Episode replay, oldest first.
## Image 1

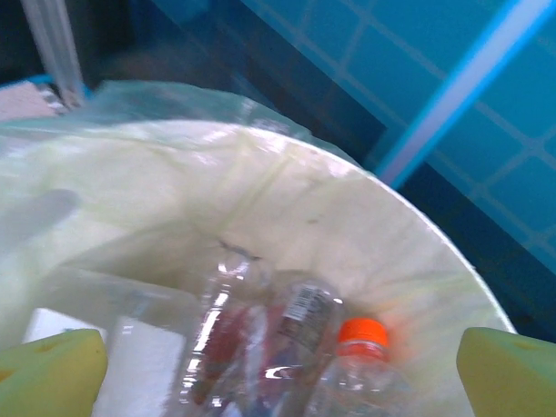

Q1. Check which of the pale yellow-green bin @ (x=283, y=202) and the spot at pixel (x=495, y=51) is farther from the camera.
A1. The pale yellow-green bin @ (x=283, y=202).

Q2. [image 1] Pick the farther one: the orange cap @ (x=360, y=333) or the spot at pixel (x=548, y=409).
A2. The orange cap @ (x=360, y=333).

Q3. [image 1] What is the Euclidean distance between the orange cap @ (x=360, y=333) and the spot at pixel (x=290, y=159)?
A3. 118 millimeters.

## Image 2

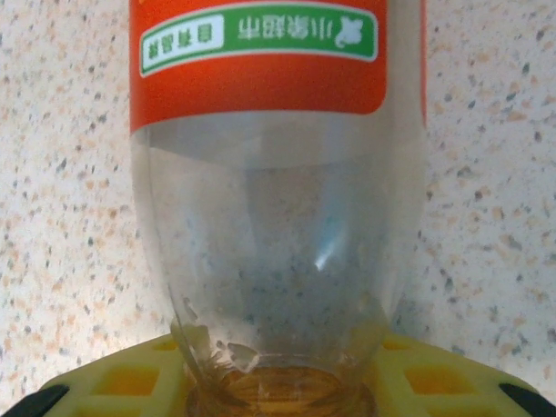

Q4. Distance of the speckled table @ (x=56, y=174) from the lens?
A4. 118 millimeters.

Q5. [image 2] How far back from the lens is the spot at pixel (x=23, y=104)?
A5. 122 millimeters.

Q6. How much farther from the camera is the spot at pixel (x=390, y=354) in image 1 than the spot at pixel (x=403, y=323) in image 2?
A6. 122 millimeters.

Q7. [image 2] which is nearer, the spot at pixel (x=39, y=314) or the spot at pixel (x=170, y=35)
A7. The spot at pixel (x=170, y=35).

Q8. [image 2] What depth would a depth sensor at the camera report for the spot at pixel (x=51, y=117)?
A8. 119 millimeters.

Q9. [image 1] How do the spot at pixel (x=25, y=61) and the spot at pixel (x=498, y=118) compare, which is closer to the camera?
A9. The spot at pixel (x=498, y=118).

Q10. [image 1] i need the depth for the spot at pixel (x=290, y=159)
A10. 186 millimeters.

